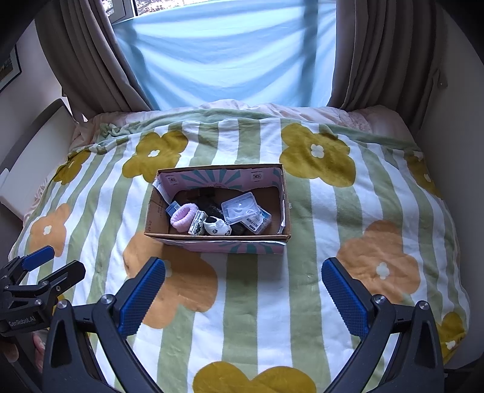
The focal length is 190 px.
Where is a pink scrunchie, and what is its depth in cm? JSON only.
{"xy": [182, 219], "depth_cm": 39.1}
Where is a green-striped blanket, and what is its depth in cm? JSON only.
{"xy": [237, 321], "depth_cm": 30.4}
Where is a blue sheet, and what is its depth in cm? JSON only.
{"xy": [254, 52], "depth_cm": 62.5}
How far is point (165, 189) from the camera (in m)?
0.42
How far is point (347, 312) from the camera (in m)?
0.07
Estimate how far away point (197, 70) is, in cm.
70.4
